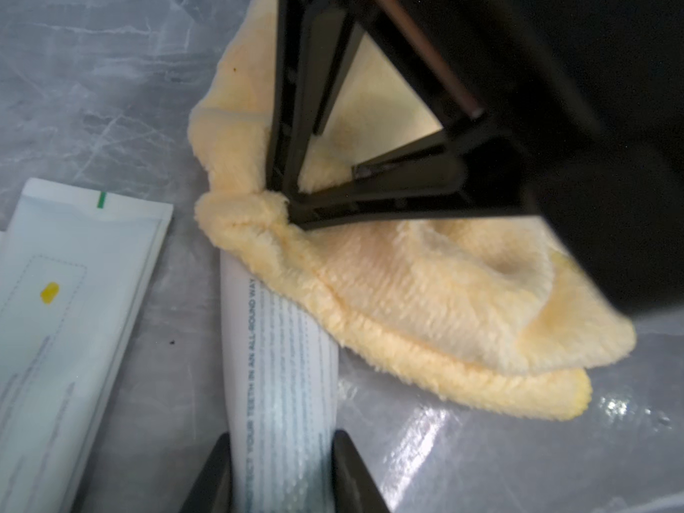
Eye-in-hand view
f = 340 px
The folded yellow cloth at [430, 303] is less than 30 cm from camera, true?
yes
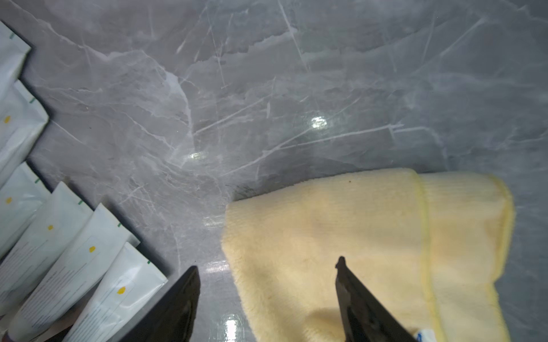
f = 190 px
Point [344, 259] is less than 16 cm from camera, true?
yes
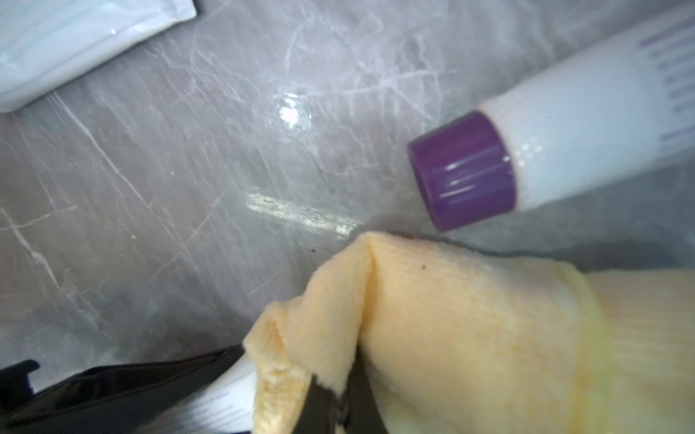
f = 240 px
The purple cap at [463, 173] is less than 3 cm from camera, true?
no
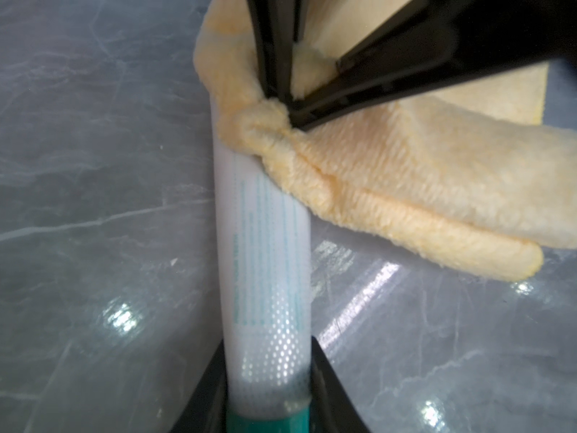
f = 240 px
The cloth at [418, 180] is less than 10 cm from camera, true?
yes
